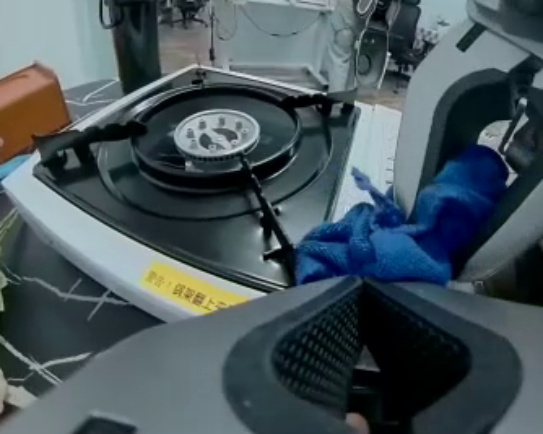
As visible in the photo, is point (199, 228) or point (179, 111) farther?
point (179, 111)

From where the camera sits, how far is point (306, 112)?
0.724 ft

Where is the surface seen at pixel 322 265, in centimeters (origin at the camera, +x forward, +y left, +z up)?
(10.5, -2.1, -2.1)

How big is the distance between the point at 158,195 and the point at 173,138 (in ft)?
0.198

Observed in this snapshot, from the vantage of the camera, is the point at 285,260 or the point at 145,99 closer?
the point at 285,260

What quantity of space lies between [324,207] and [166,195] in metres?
0.096

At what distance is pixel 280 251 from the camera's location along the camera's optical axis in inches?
5.01

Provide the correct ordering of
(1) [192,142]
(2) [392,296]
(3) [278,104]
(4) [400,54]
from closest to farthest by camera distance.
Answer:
(2) [392,296] → (1) [192,142] → (3) [278,104] → (4) [400,54]

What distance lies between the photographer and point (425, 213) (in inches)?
3.82

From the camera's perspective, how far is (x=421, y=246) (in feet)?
0.322

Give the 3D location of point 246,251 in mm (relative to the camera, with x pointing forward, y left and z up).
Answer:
(132, 13, -17)

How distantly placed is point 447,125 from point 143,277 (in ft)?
0.543

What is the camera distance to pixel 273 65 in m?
2.309

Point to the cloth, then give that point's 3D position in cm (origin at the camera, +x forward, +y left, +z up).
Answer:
(402, 226), at (10.4, -5.9, -0.7)

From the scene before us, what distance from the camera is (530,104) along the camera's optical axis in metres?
0.062

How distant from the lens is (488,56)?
0.222 feet

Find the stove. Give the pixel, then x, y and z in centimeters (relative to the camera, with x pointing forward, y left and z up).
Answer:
[225,138], at (20.3, 4.0, 6.2)

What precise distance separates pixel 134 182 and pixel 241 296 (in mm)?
102

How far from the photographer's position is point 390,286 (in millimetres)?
80
